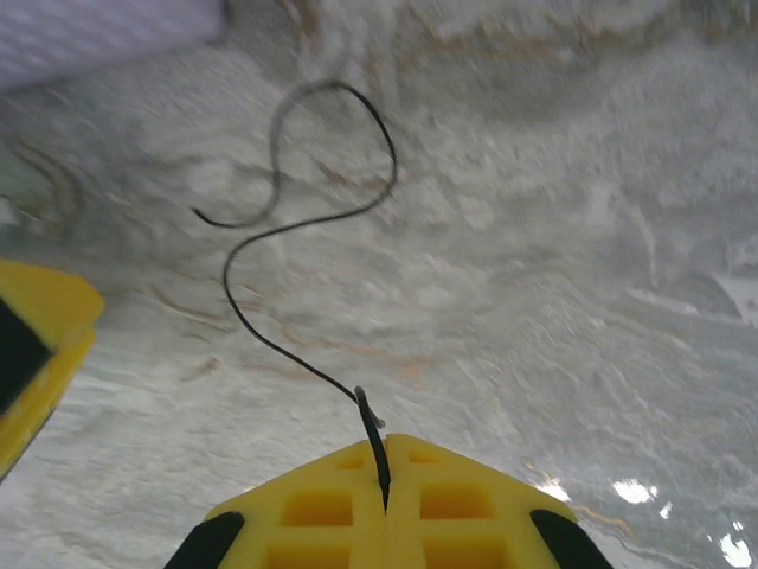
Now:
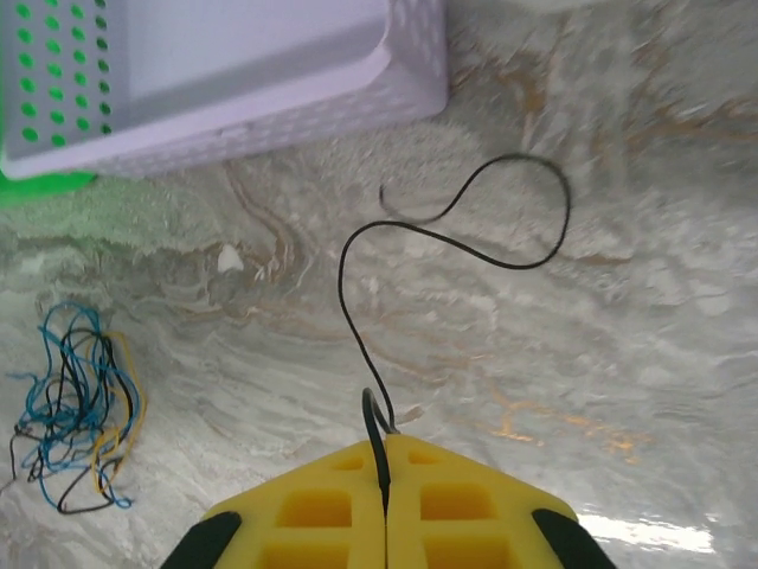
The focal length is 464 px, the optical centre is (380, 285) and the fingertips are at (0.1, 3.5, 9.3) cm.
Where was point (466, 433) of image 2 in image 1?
[262, 378]
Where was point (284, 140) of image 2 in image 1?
[40, 63]
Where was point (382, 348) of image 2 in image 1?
[171, 297]
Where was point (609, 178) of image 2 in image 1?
[383, 99]
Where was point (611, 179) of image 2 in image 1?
[385, 100]
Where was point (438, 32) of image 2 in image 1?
out of view
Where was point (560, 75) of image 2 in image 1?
out of view
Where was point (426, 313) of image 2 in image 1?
[215, 254]
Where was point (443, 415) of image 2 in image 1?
[240, 362]
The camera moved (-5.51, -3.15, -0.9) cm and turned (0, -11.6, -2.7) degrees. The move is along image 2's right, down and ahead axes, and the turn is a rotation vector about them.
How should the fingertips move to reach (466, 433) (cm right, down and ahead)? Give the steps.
Same point in image 1: (262, 378)
Lens distortion: small
With the camera's turn undone = (262, 378) rotated by (0, 11.6, 2.7) degrees = (354, 372)
Disparity in x = 354 - 466 = -112 px
Pixels from centre = 354 - 380 = -26 px
Depth = (focal length * move right - pixels from centre * move ahead) / disparity = (464 * (-5.51) - (-26) * (-0.9)) / (-112) = (-2556.64 - 23.4) / (-112) = -2580.04 / (-112) = 23.0 cm
Right of the camera = (x - centre x) * depth / focal length = (466 - 380) * 23.0 / 464 = 4.3 cm
Down from the camera = (y - centre y) * depth / focal length = (433 - 285) * 23.0 / 464 = 7.3 cm
Offset = (right, down, depth) - fingertips = (4.3, 7.3, 23.0) - (0.1, 3.5, 9.3) = (4.2, 3.8, 13.7) cm
Between the fingers? no
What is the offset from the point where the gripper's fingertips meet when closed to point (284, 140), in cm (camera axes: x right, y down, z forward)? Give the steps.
Same point in image 1: (40, 63)
Lens distortion: small
With the camera's turn undone = (40, 63) rotated by (0, 11.6, 2.7) degrees = (176, 76)
Disparity in x = 176 - 284 = -108 px
Pixels from centre = 176 - 380 = -204 px
Depth = (focal length * move right - pixels from centre * move ahead) / disparity = (464 * (-5.51) - (-204) * (-0.9)) / (-108) = (-2556.64 - 183.6) / (-108) = -2740.24 / (-108) = 25.4 cm
Right of the camera = (x - centre x) * depth / focal length = (284 - 380) * 25.4 / 464 = -5.3 cm
Down from the camera = (y - centre y) * depth / focal length = (140 - 285) * 25.4 / 464 = -7.9 cm
Offset = (right, down, depth) - fingertips = (-5.3, -7.9, 25.4) - (0.1, 3.5, 9.3) = (-5.4, -11.4, 16.1) cm
Between the fingers? no
